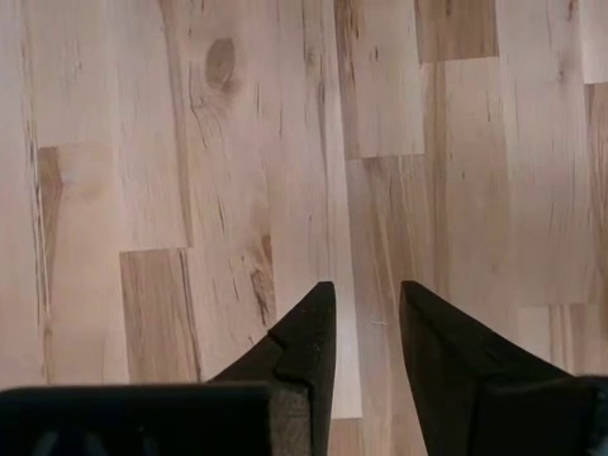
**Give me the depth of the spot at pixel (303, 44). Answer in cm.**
22.9 cm.

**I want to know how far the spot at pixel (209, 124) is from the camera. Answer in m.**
0.235 m.

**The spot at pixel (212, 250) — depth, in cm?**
23.5 cm.

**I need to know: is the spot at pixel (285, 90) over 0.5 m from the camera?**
No.

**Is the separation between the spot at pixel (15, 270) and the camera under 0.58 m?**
Yes.

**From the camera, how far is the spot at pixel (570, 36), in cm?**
21.3 cm.

